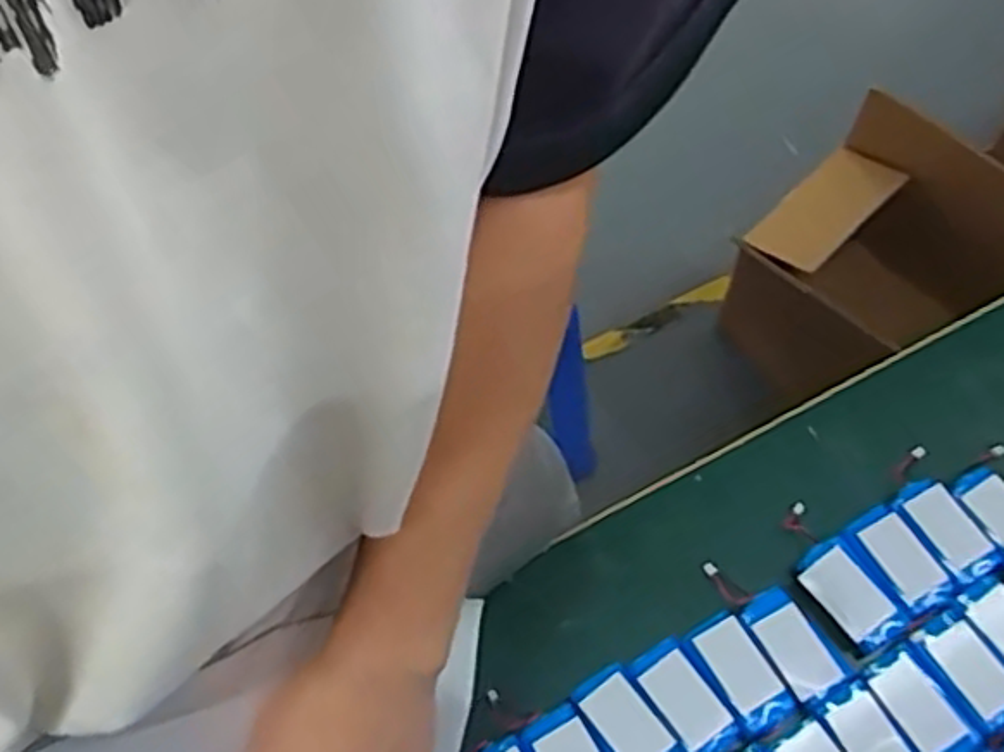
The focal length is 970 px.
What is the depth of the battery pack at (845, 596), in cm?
59.2
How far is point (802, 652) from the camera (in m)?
0.576
